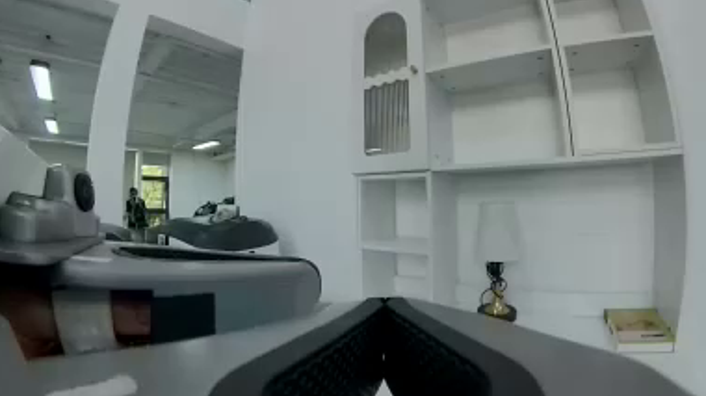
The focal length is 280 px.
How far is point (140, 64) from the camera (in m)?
2.124
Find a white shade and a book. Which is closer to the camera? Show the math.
White shade: at (496, 242), depth ≈ 78.7 cm
Book: at (632, 328), depth ≈ 56.9 cm
Compare the depths: 56.9 < 78.7
Closer: book
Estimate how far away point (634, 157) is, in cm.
56.3
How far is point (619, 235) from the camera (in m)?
0.745
